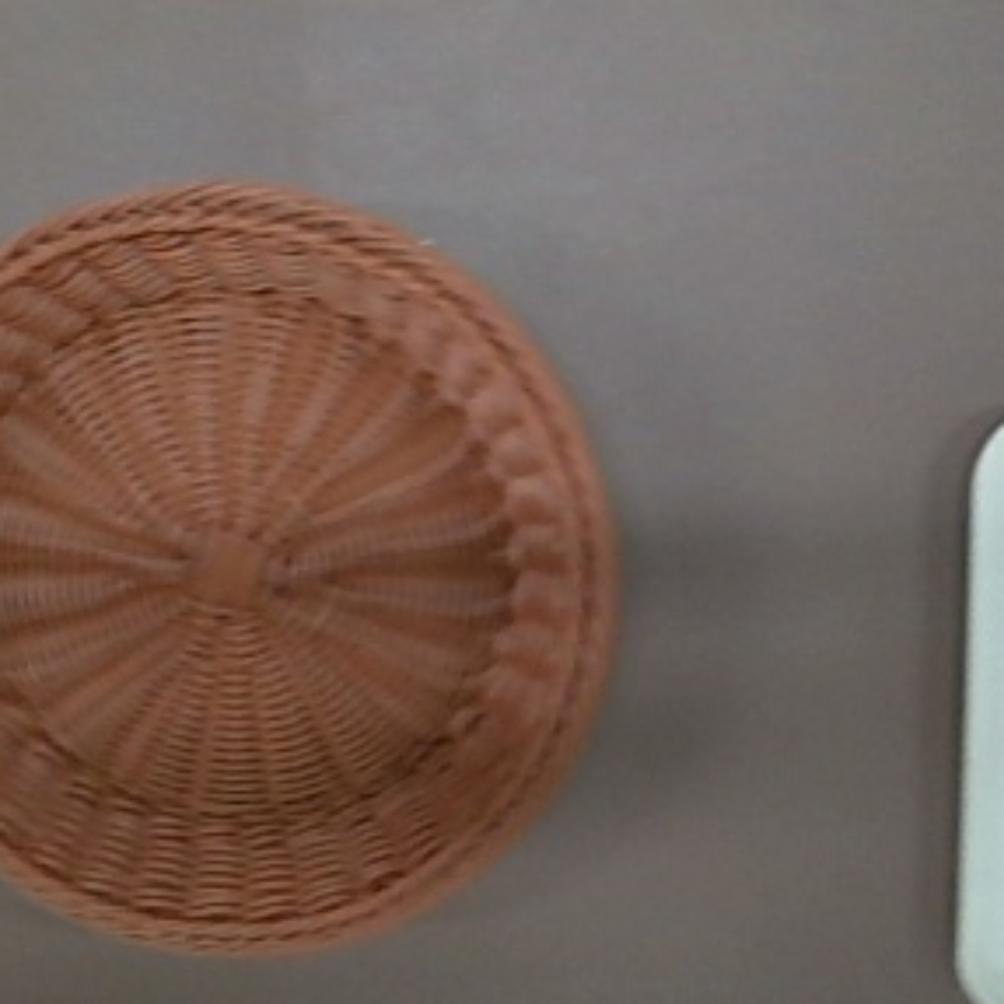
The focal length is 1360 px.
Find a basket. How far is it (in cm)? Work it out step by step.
Location: (229, 540)
Endpoints: (227, 187), (227, 949)
Apparent span = 949 − 187 = 762 px
Physical span ≈ 29.0 cm
Depth = focal length × physical span ÷ apparent span = 1360 × 29.0 ÷ 762 = 51.8 cm
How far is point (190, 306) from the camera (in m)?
0.525
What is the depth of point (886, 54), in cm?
50.5
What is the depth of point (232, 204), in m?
0.475
